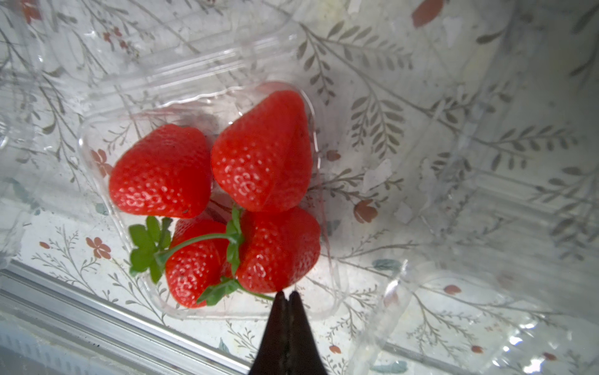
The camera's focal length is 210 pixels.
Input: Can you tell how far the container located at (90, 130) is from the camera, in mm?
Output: 117
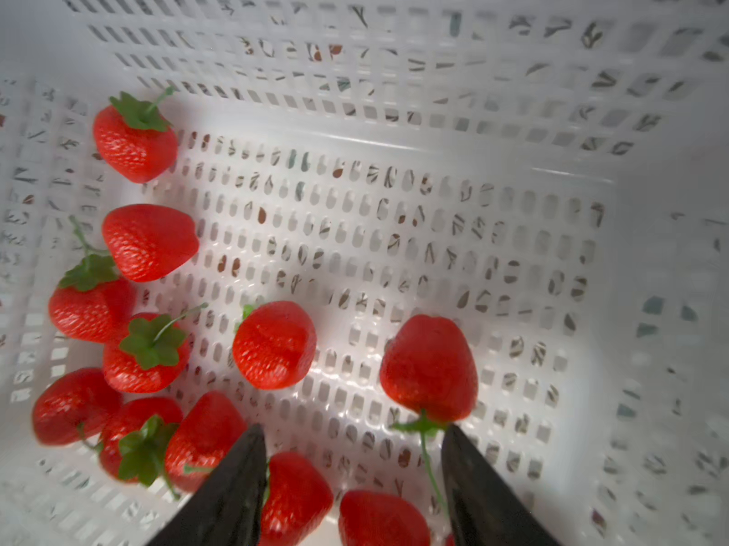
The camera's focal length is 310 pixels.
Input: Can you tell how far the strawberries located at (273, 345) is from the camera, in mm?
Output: 138
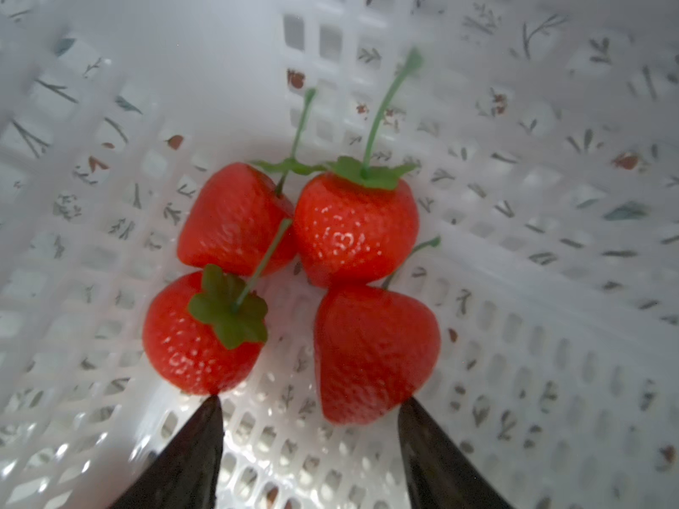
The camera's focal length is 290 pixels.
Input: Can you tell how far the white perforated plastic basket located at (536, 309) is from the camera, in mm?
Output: 118
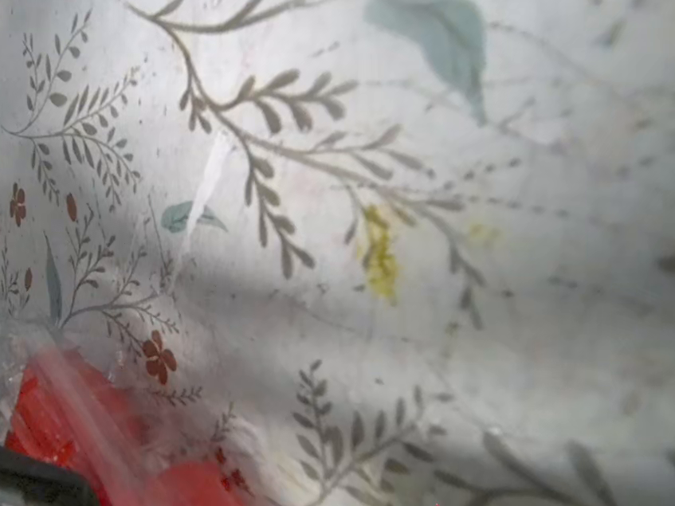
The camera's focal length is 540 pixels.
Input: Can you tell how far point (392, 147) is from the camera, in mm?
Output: 98
